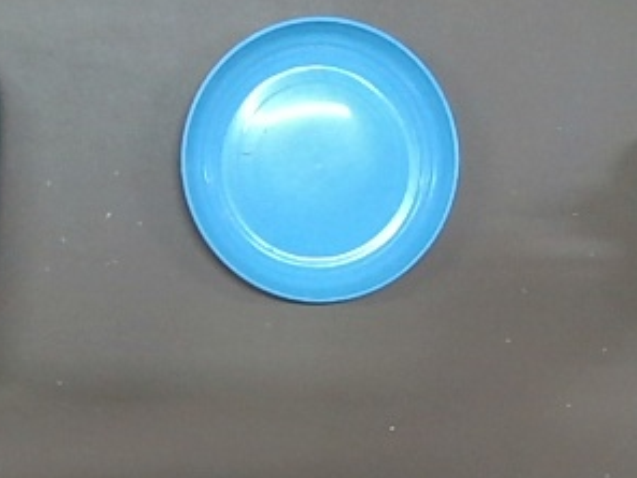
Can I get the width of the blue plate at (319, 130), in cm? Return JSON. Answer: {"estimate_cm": 19.9}
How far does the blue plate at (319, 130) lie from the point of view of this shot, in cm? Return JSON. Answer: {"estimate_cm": 60.2}
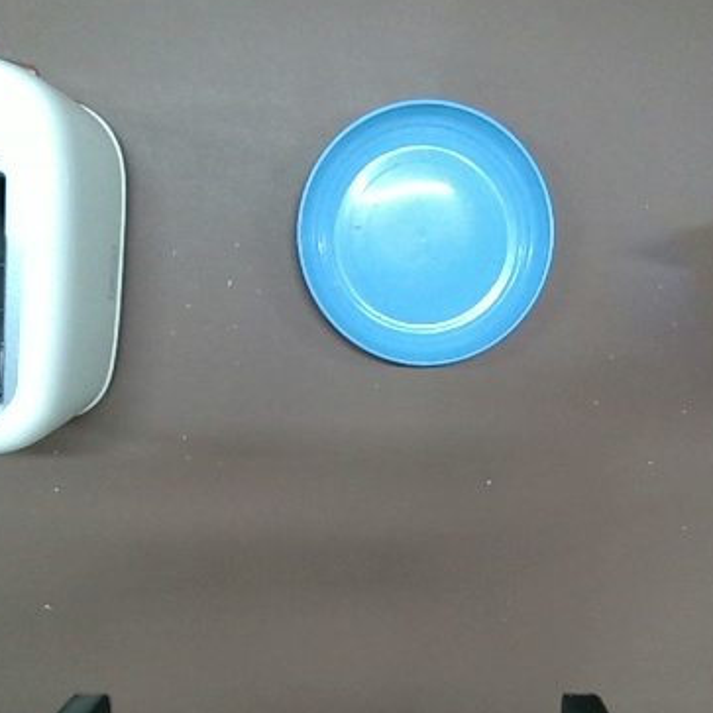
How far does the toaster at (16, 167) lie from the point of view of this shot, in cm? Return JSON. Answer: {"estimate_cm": 40.8}
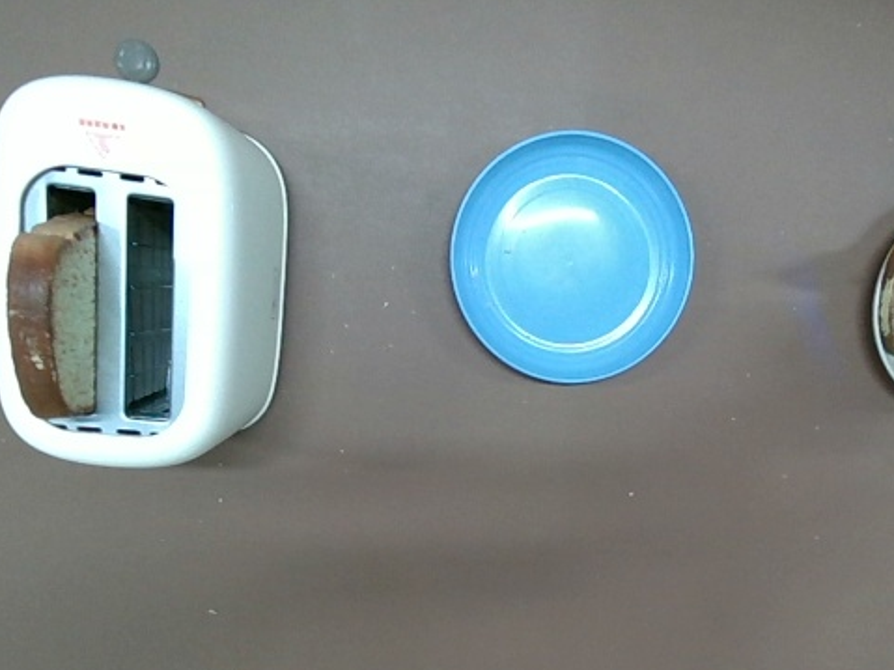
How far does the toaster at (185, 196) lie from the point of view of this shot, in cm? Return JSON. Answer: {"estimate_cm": 40.9}
